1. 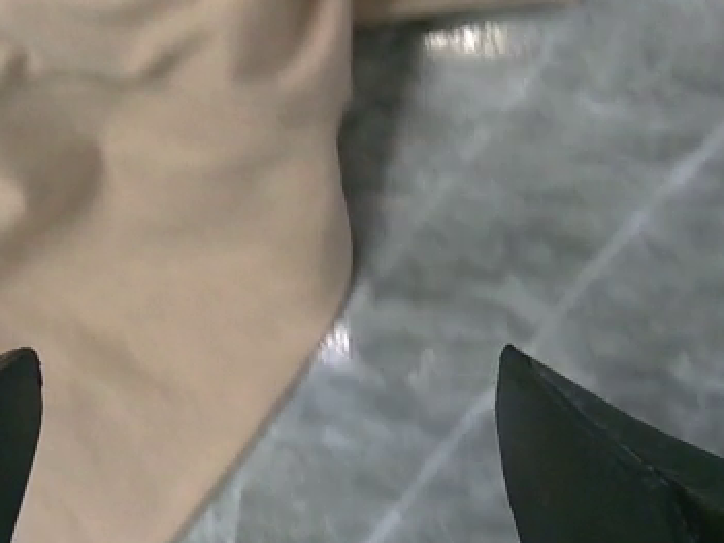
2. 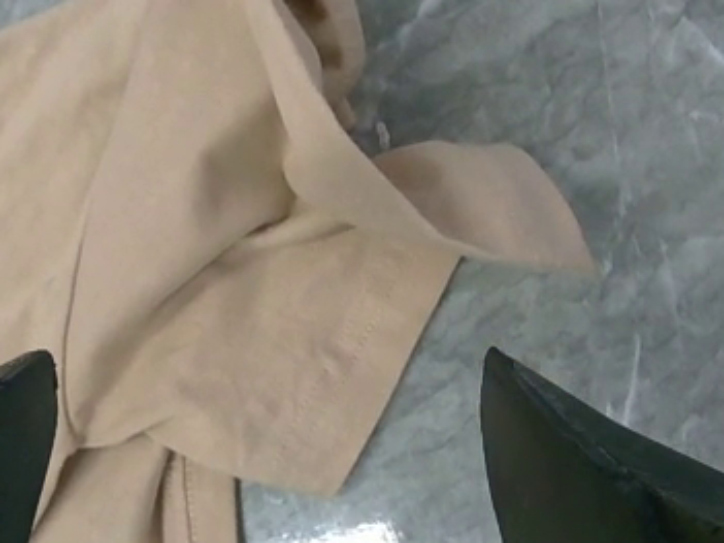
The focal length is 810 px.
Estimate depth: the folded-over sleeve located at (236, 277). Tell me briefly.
27 cm from the camera.
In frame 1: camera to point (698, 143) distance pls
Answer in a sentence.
It's roughly 18 cm from the lens.
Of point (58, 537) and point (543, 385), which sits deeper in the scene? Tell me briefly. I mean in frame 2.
Looks like point (58, 537).
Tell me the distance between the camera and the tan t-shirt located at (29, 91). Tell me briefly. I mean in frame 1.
About 19 cm.
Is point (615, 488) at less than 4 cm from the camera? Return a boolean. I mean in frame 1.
False
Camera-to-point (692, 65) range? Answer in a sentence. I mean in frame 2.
The camera is 25 cm from point (692, 65).
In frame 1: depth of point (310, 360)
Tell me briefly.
Depth: 22 cm.
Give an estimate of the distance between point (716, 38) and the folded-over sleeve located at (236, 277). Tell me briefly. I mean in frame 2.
Looks like 16 cm.
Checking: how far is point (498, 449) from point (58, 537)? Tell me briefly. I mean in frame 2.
Around 21 cm.
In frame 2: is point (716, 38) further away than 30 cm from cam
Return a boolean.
False
